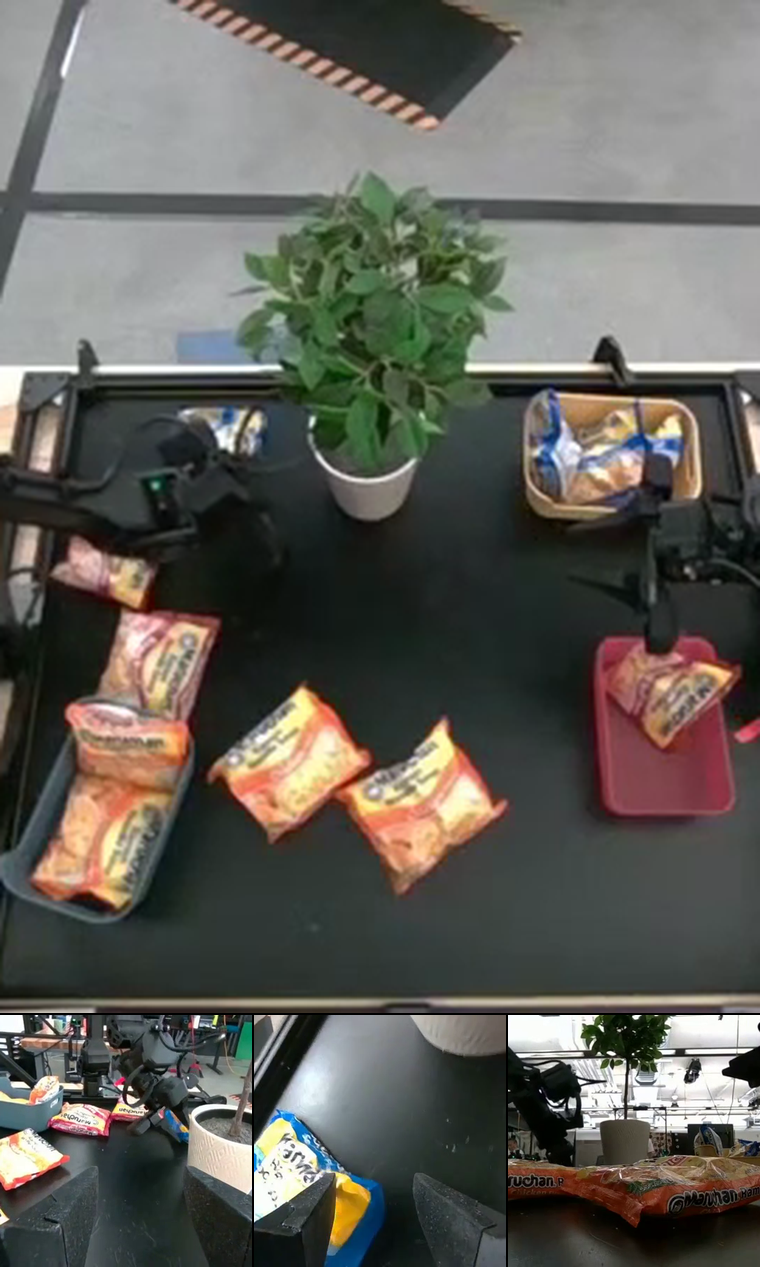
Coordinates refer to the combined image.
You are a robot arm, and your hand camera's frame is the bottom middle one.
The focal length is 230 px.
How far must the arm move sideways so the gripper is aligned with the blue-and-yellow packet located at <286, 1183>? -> 5.2 centimeters to the left
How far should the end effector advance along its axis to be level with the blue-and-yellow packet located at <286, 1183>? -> 2.5 centimeters
